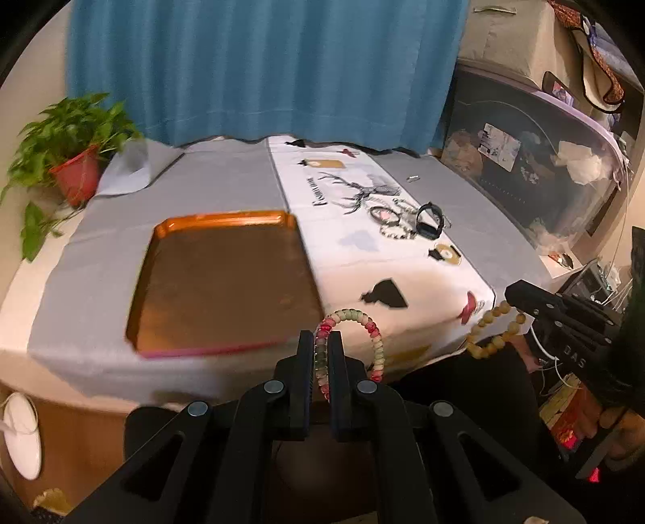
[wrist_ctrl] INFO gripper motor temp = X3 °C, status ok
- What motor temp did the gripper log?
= The gripper motor temp was logged as X3 °C.
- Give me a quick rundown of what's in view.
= A table with a grey cloth and a white printed runner holds a shiny copper-coloured tray, a potted plant and a cluster of bracelets. A black gripper in the foreground has a beaded bracelet at its tips, and another black device on the right has a tan beaded one. Behind the table are a blue curtain and a clear storage bin.
- Need the farther of the orange tray located at (225,278) and pixel (333,374) from the camera.
= orange tray located at (225,278)
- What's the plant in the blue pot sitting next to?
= The pot is red, not blue, and it sits by a folded-up bit of the grey cloth.
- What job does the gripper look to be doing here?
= Picking up and moving bracelets
